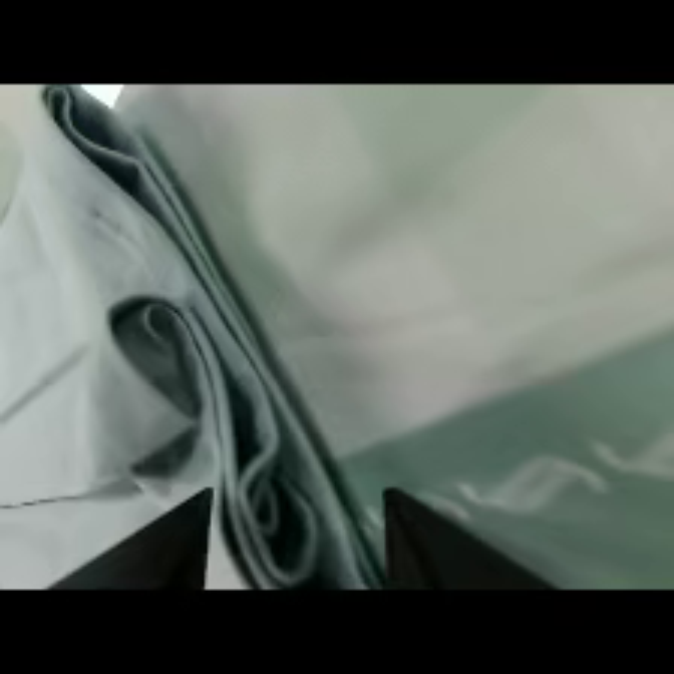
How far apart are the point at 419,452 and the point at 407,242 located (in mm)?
56

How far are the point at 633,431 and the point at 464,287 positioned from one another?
0.044m

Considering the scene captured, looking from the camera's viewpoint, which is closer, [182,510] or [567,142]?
[567,142]

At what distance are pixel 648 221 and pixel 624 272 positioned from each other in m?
0.010

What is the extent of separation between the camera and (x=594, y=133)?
118mm

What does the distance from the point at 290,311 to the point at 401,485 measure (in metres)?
0.057

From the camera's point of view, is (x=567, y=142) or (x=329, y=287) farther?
(x=329, y=287)

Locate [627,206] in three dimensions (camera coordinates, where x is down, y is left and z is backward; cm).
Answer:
(-2.9, -5.7, -11.9)

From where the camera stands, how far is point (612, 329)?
12.9cm

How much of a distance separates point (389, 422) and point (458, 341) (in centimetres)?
3.5

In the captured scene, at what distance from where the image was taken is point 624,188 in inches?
4.65

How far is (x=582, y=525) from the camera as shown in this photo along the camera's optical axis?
15.2 cm

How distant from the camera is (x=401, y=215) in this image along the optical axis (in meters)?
0.152

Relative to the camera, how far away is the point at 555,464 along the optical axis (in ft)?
0.493

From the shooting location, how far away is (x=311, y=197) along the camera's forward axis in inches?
6.60

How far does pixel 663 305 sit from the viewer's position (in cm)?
12.1

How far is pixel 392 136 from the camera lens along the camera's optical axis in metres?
0.145

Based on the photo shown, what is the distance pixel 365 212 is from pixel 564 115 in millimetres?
49

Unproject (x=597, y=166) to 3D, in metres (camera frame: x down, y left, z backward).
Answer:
(-0.036, -0.053, -0.120)

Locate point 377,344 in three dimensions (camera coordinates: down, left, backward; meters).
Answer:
(-0.007, -0.021, -0.172)
